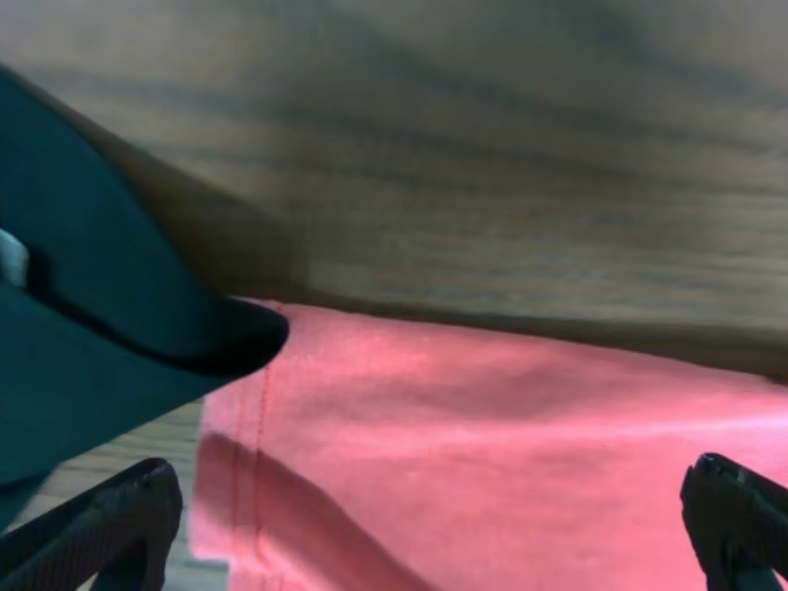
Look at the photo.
The direction the dark cloth @ (51, 361) must move sideways to be horizontally centred in the image is right.
The dark cloth @ (51, 361) is the target; the vertical direction the red cloth @ (434, 457) needs to travel in the image is up.
The dark cloth @ (51, 361) sits, compared with the red cloth @ (434, 457), to the left in the photo.
